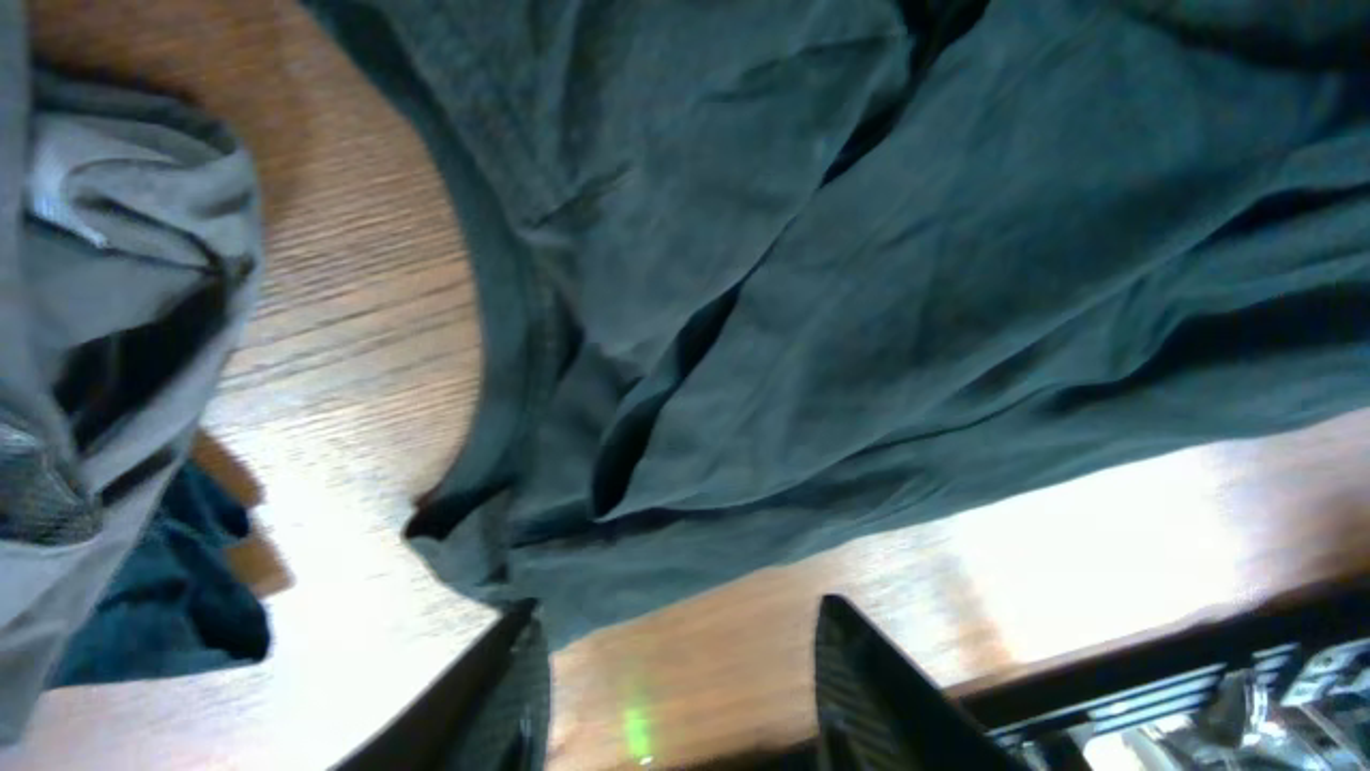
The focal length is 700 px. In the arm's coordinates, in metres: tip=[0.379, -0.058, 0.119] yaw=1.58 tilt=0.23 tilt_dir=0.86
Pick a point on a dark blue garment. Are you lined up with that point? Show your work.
Dark blue garment: pixel (178, 622)
Going straight down, the gripper lands at: (611, 270)
Error right in the picture ~ -0.145 m
Error up in the picture ~ -0.105 m
Picture right, in the arm's axes = (cos(yaw), sin(yaw)) = (cos(1.58), sin(1.58)) = (-0.009, 1.000)
Picture up, in the arm's axes = (-sin(yaw), cos(yaw)) = (-1.000, -0.009)
Move = error right * picture right + error up * picture up = -0.145 * (-0.009, 1.000) + (-0.105) * (-1.000, -0.009) = (0.106, -0.144) m
Goal = tip + move = (0.379, -0.058) + (0.106, -0.144) = (0.485, -0.202) m
Length of the move = sqrt(0.106**2 + (-0.144)**2) = 0.179 m
Lined up (within 0.02 m)? 0.179 >= 0.02, so no
